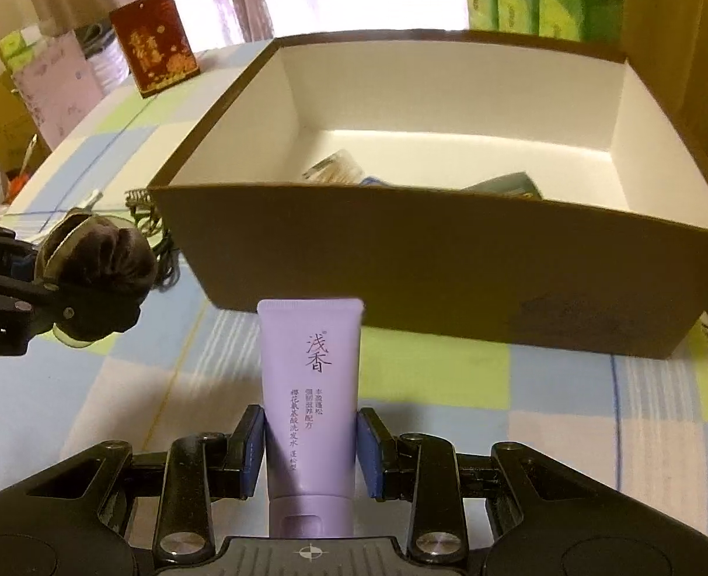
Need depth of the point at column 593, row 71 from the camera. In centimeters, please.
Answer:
I'd estimate 32.5 centimeters.
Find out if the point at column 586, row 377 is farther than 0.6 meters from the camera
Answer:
No.
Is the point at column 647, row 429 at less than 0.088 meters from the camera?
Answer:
No.
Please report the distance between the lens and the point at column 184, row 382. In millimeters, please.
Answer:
Roughly 280 millimeters.
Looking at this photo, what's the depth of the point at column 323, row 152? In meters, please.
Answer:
Its depth is about 0.429 meters.
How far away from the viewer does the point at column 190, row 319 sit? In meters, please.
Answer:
0.315 meters or so.
